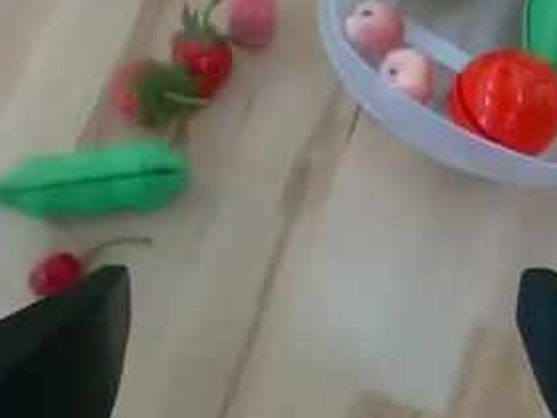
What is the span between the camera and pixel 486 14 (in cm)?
34.1

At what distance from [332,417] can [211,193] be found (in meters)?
0.122

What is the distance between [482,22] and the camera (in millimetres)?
340

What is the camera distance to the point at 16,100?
1.079ft

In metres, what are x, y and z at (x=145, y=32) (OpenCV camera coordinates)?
(-0.071, -0.094, 0.338)

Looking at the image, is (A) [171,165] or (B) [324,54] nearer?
(A) [171,165]

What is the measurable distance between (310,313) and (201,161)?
0.094 m

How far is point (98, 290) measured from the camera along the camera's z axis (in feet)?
0.306

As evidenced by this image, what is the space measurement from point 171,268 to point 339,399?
102 mm

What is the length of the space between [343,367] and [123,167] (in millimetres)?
141

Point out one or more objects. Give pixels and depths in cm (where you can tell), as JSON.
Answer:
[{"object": "green pod", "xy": [90, 181], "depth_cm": 29.7}, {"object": "cherry", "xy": [56, 274]}, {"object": "strawberry", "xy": [207, 58], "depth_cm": 31.0}]

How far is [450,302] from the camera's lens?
1.042ft

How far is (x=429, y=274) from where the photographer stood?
1.049ft

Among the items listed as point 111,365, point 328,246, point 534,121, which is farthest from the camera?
point 328,246

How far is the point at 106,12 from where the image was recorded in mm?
339

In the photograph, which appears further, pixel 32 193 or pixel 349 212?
pixel 349 212

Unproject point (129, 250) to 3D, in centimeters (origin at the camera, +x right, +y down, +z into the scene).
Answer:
(-7.4, 2.0, 31.7)

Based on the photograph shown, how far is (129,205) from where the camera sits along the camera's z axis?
30.9 cm
